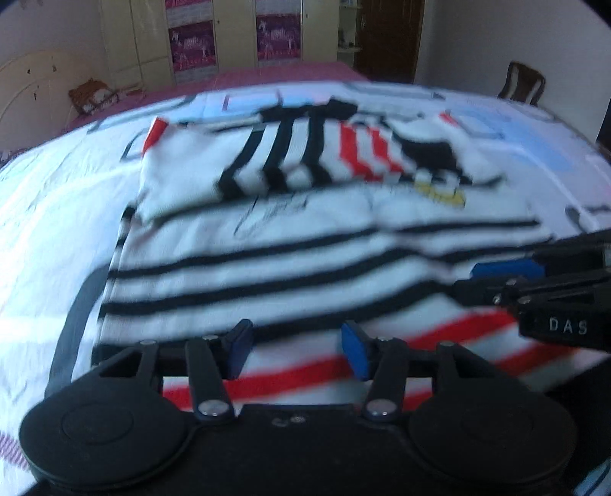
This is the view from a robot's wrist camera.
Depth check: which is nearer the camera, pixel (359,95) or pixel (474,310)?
Pixel (474,310)
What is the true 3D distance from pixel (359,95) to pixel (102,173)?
47 cm
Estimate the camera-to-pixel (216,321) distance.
17 cm
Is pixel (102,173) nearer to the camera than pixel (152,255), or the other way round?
Pixel (152,255)
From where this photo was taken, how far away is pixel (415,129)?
34 cm
